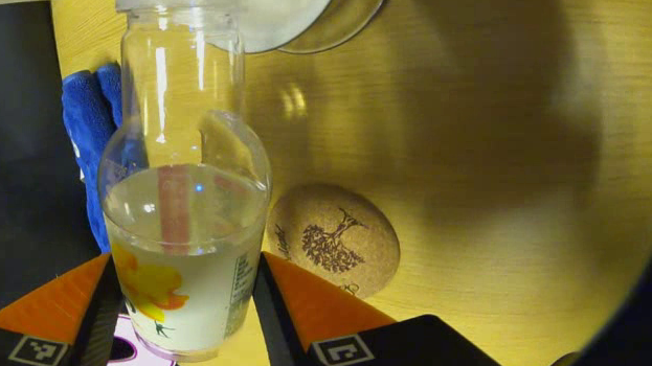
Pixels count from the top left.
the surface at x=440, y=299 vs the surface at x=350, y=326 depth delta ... 98 mm.
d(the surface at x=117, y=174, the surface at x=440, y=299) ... 199 mm.
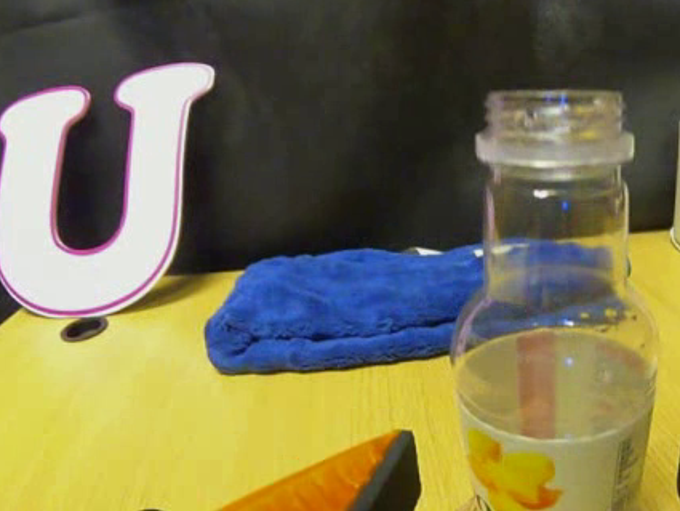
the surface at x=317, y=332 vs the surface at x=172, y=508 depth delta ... 125 mm.
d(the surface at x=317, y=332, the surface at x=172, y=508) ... 178 mm.
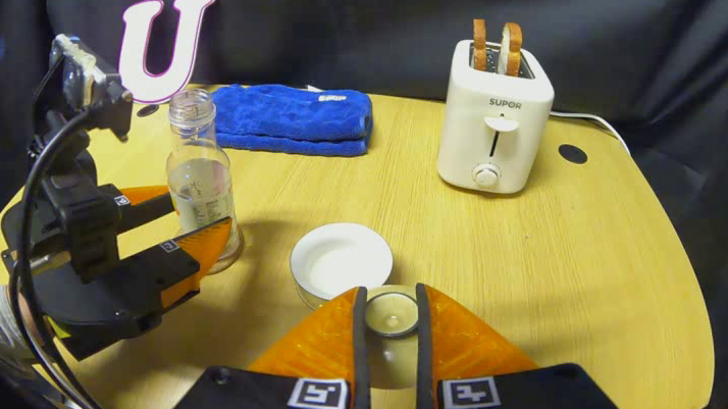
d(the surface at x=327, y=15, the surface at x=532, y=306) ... 615 mm.
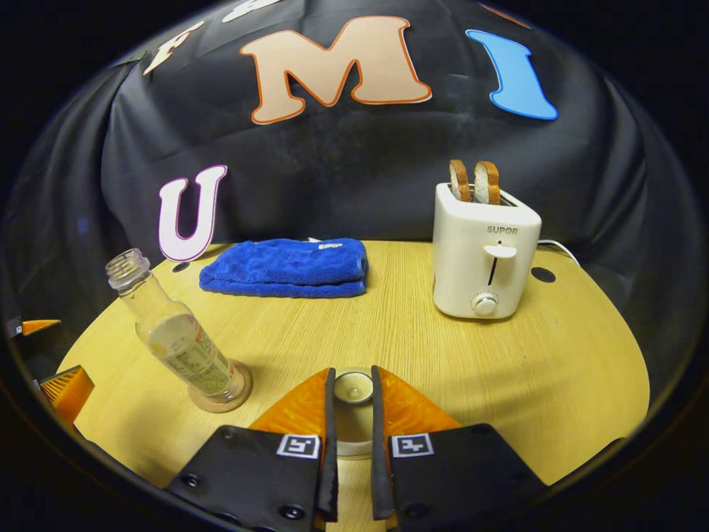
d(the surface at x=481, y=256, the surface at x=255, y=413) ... 312 mm.
